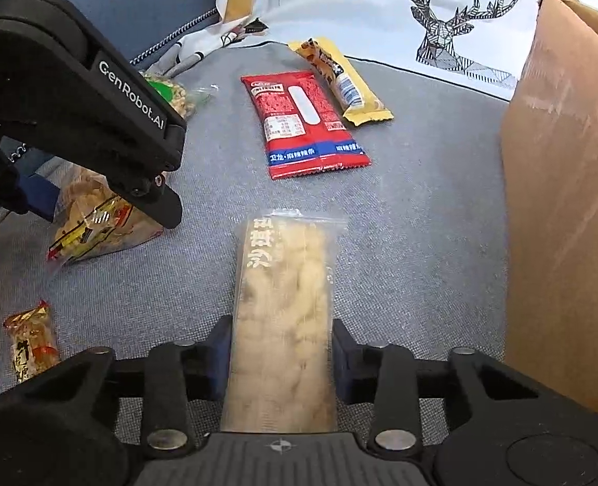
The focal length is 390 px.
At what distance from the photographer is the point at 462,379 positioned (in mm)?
77

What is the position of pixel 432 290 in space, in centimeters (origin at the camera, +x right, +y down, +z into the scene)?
(6.8, 2.4, 19.1)

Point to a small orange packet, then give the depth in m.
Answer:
(31, 345), 0.147 m

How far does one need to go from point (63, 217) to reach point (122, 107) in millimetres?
112

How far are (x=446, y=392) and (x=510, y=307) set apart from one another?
12.3 cm

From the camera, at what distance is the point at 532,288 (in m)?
0.159

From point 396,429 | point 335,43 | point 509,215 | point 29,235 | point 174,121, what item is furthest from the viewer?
point 335,43

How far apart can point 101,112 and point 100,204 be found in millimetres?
87

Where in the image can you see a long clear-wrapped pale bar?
(283,303)

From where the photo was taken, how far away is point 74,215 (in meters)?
0.174

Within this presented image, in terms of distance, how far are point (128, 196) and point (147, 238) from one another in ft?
0.186

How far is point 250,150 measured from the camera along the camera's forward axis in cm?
25.9

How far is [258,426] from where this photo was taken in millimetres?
107

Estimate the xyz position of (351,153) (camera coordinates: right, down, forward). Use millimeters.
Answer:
(35, -59, 252)

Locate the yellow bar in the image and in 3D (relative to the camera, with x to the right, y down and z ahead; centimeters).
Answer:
(341, 82), at (3.4, -12.4, 28.4)

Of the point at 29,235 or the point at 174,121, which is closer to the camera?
the point at 174,121

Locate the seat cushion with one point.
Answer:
[416, 210]

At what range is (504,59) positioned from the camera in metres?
0.379

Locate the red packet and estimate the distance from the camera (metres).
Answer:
(304, 124), 0.262 metres

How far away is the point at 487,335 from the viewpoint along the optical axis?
0.572 ft

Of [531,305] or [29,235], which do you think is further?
[29,235]

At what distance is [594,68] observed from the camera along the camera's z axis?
0.388ft
